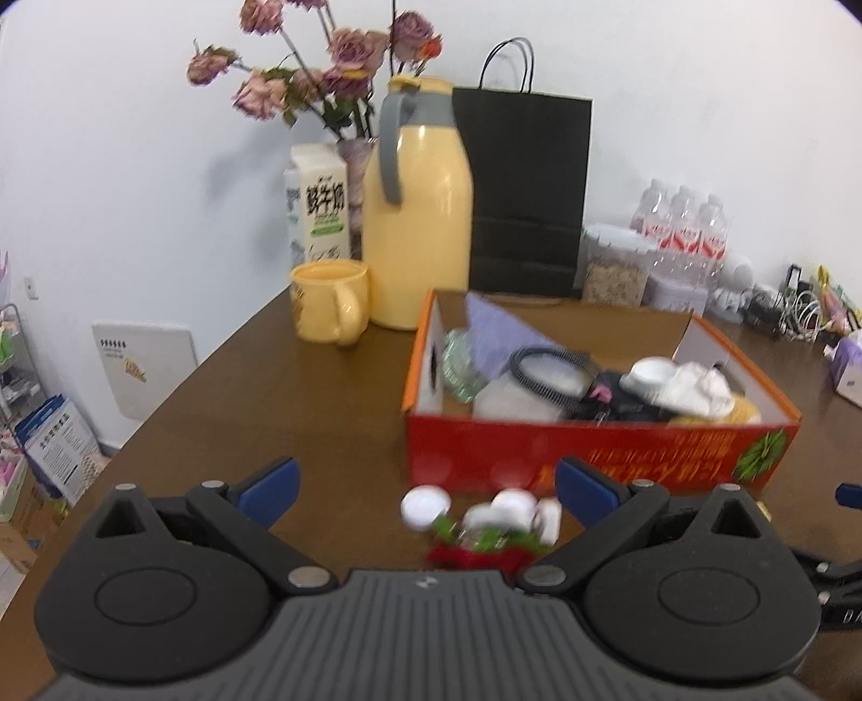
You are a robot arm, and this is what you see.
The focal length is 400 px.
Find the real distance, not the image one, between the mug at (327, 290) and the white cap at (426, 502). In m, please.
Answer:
0.275 metres
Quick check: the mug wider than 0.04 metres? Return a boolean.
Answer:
true
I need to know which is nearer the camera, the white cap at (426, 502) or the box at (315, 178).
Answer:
the white cap
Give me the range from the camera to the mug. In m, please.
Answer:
0.437 metres
